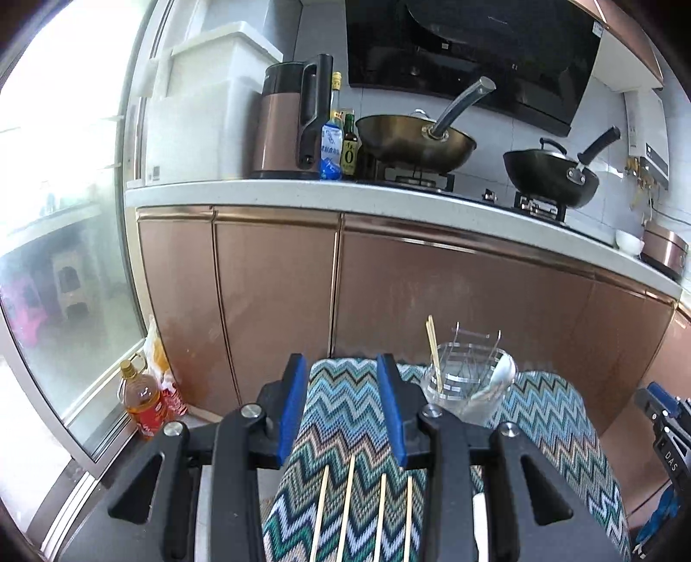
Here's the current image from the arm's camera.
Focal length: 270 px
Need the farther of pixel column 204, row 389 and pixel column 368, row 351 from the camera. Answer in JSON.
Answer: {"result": "pixel column 204, row 389"}
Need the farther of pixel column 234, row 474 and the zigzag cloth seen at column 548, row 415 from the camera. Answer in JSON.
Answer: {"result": "zigzag cloth seen at column 548, row 415"}
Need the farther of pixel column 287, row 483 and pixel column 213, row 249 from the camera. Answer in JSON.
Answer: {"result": "pixel column 213, row 249"}
